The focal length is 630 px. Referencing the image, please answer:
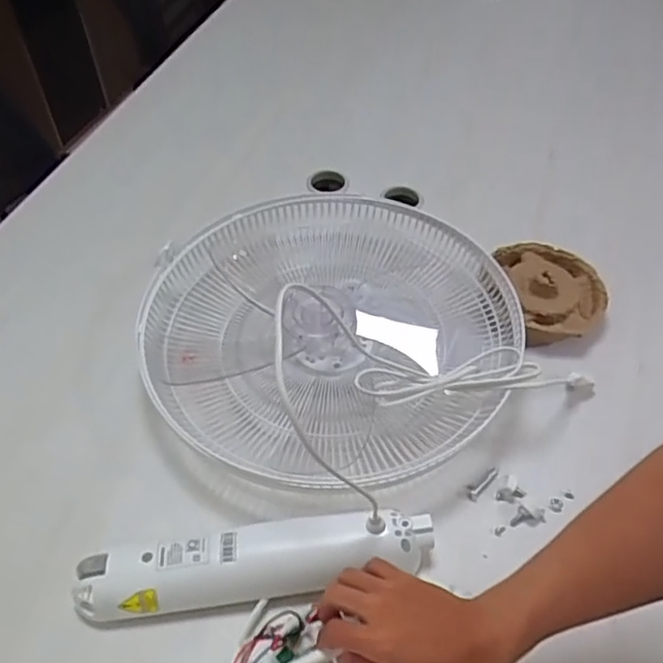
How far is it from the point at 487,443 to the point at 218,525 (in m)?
0.314

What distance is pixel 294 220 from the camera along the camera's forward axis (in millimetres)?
884

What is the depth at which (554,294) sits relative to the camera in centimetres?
81.3

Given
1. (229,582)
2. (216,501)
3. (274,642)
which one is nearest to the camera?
(274,642)

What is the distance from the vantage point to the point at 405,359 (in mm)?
738

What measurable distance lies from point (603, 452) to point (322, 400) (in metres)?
0.320

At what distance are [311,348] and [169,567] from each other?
0.937 ft

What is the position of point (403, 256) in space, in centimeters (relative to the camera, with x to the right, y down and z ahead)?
(10.0, -10.4, 87.0)

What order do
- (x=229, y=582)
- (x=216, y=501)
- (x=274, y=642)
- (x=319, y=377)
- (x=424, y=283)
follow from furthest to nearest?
(x=424, y=283)
(x=319, y=377)
(x=216, y=501)
(x=229, y=582)
(x=274, y=642)

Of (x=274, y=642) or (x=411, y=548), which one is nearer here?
(x=274, y=642)

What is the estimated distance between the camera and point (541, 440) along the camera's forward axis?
2.350 feet

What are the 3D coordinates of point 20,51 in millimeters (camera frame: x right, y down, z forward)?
(-878, -791, 1780)

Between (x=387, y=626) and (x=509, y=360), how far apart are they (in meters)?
0.309

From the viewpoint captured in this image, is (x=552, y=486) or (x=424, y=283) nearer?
(x=552, y=486)

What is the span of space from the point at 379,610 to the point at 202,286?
0.469 meters

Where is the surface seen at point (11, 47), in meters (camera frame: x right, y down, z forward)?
(-0.896, -0.796, 1.765)

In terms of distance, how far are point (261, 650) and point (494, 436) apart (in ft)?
1.143

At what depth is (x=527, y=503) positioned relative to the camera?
2.194 ft

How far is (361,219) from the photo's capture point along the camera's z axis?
892 mm

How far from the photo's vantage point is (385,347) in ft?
2.431

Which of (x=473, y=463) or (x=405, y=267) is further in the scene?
(x=405, y=267)

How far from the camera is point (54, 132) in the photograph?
6.584ft

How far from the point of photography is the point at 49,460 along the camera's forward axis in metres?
0.730
